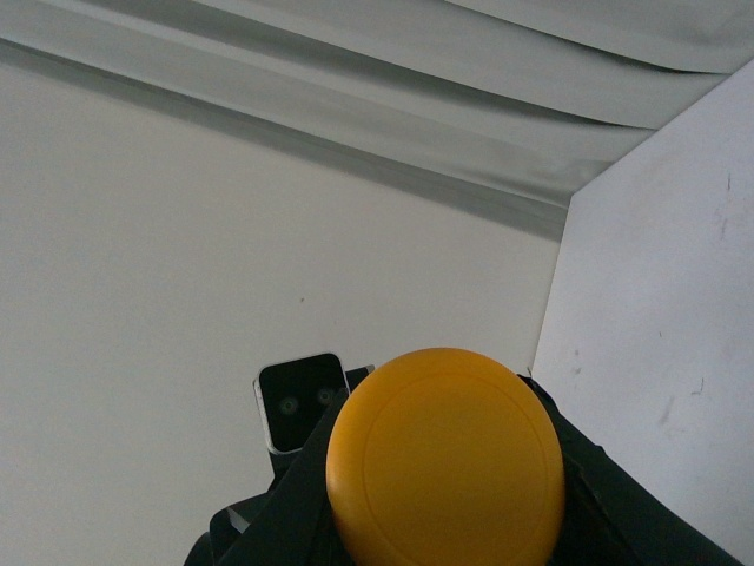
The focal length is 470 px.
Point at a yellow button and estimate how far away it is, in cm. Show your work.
Pixel: (445, 460)
Edges: (328, 457), (561, 457)
Span in the image = 561 - 328 = 233 px
Physical span: about 3.5 cm
Distance = focal length * physical span / span in the image = 470 * 3.5 / 233 = 7.1 cm
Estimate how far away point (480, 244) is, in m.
0.853
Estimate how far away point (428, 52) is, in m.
0.549
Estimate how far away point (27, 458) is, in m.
0.778
